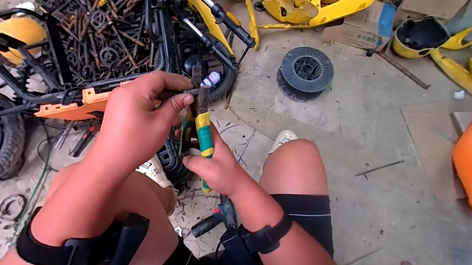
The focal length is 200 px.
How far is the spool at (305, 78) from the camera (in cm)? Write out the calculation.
Endpoints: (276, 74), (333, 74)
Physical size ≈ 30.6 cm
Apparent size = 333 − 276 = 57 px
Depth = focal length × physical size ÷ apparent size = 200 × 30.6 ÷ 57 = 107.4 cm
